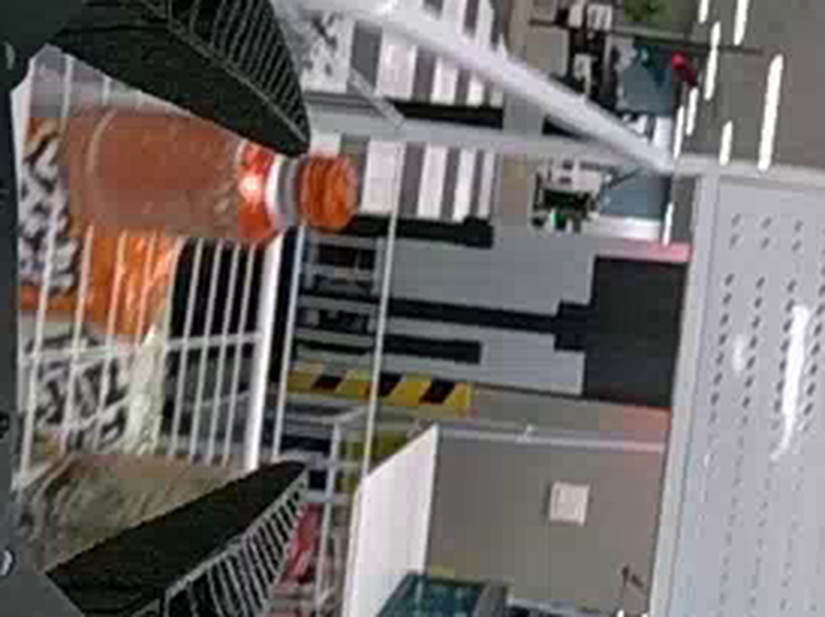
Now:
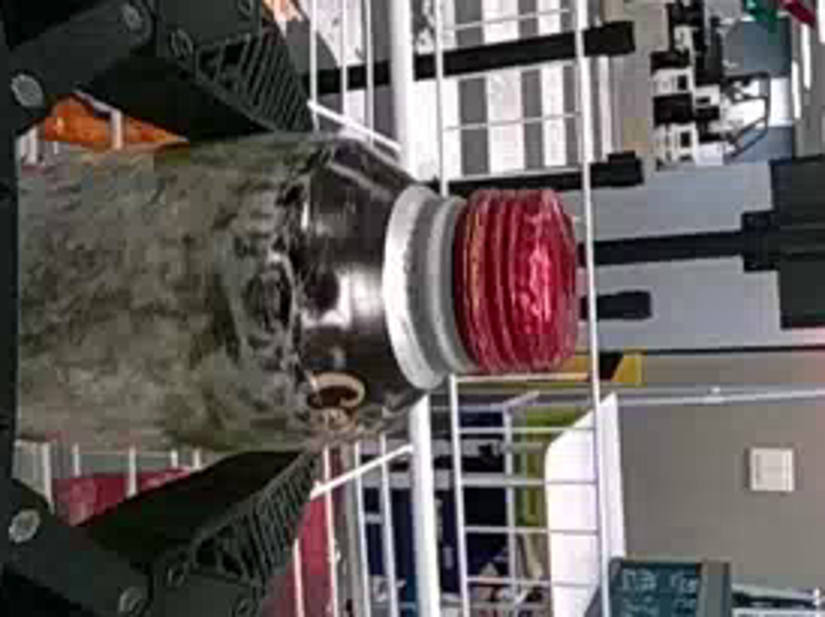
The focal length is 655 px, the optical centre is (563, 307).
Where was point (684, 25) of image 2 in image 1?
[585, 54]
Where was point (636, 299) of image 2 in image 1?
[469, 348]
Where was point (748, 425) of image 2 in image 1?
[553, 463]
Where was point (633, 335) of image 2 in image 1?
[464, 375]
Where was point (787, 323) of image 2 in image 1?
[586, 392]
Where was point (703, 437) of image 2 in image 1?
[515, 467]
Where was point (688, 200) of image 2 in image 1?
[536, 256]
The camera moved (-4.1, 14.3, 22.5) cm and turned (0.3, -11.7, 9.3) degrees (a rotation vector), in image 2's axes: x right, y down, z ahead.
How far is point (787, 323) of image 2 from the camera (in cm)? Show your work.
Same point in image 1: (586, 392)
Lens distortion: small
With the camera's turn undone = (586, 392) rotated by (-0.3, 11.7, -9.3) degrees = (737, 382)
Disparity in y = 382 - 323 = 59 px
Pixels from centre = 382 - 307 = 75 px
Depth = (focal length · move down - pixels from centre · move ahead) / disparity = (655 · 14.3 - 75 · 22.5) / 59 = (9366.5 - 1687.5) / 59 = 7679 / 59 = 130.2 cm
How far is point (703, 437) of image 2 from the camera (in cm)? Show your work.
Same point in image 1: (515, 467)
Lens distortion: small
With the camera's turn undone = (515, 467) rotated by (-0.3, 11.7, -9.3) degrees = (676, 467)
Disparity in y = 467 - 437 = 30 px
Pixels from centre = 467 - 307 = 160 px
Depth = (focal length · move down - pixels from centre · move ahead) / disparity = (655 · 14.3 - 160 · 22.5) / 30 = (9366.5 - 3600) / 30 = 5766.5 / 30 = 192.2 cm
